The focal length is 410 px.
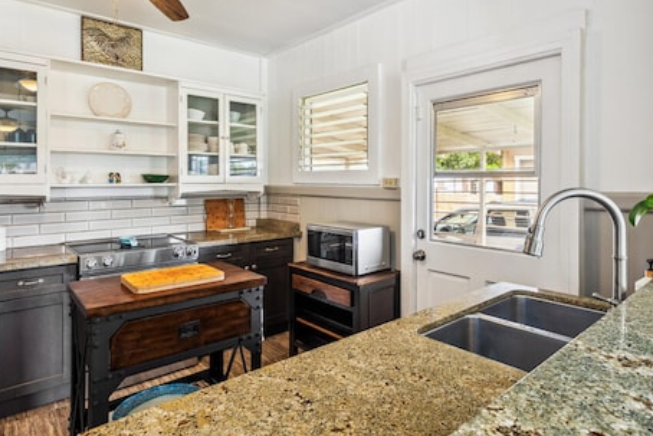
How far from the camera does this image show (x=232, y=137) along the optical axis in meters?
3.71

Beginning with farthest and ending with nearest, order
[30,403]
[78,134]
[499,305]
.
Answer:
[78,134]
[30,403]
[499,305]

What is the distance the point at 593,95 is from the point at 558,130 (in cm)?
21

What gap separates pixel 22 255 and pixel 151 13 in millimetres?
1898

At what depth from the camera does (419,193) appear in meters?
2.67

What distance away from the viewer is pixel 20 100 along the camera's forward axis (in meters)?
2.74

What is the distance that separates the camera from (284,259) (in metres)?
3.76

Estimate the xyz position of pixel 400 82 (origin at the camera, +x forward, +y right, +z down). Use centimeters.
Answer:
(276, 51, -93)

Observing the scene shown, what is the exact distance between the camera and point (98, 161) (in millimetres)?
3329

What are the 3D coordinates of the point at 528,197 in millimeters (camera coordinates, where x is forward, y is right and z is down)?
(2136, 1063, -111)

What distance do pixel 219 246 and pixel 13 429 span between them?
62.4 inches

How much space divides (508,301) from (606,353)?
930mm

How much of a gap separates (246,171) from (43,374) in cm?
207

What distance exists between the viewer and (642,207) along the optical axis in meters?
1.32

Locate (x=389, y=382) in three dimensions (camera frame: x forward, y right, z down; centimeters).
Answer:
(94, 14, 36)

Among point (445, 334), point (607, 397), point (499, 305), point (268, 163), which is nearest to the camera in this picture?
point (607, 397)

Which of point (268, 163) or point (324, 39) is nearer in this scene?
point (324, 39)

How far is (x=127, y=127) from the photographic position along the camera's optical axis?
344 centimetres

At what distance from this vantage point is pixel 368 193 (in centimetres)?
305

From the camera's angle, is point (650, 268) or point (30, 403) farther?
point (30, 403)

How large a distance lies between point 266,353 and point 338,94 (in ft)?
7.04

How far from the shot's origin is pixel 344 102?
10.6 feet

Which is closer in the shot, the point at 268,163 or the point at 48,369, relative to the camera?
the point at 48,369
